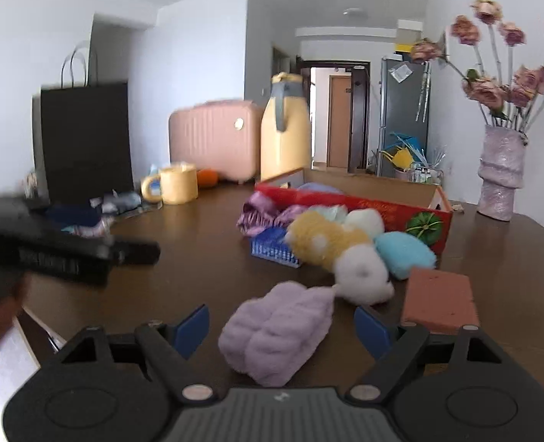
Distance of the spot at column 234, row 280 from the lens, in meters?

about 0.331 m

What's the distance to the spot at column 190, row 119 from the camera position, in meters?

about 0.813 m

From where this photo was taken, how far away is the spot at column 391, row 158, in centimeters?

about 277.6 cm

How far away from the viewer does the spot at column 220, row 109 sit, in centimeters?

about 77.8 cm

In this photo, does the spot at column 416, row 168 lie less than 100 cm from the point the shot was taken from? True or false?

false

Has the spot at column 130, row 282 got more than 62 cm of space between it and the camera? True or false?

false

